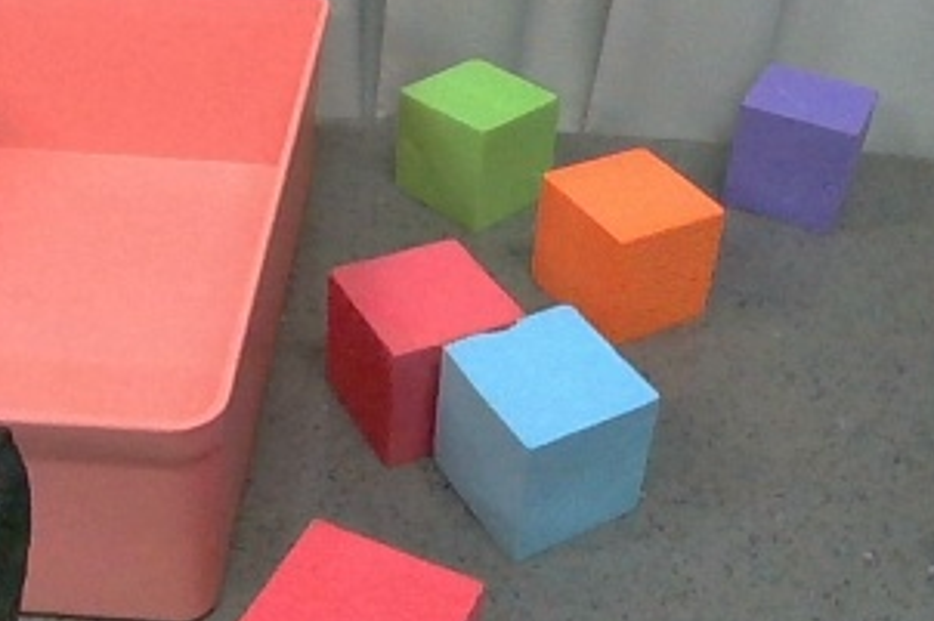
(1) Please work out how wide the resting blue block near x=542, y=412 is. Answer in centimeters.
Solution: Just about 8.6cm.
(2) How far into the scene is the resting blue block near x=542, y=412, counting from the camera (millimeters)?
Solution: Roughly 430mm from the viewpoint.
